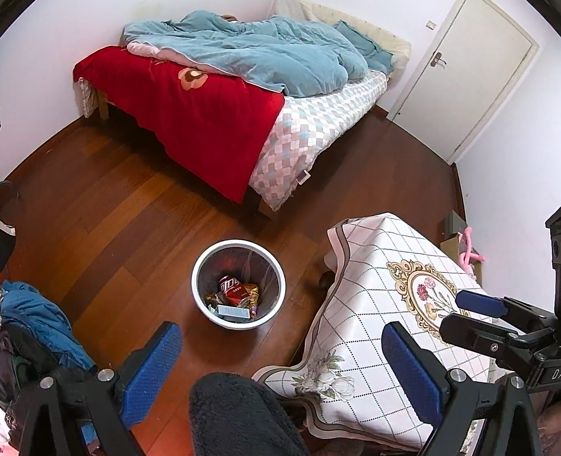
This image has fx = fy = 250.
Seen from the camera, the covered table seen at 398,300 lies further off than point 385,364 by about 4 inches.
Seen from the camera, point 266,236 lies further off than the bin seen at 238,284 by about 10 inches.
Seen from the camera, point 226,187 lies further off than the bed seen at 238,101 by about 9 inches.
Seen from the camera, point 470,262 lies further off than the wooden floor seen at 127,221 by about 10 inches.
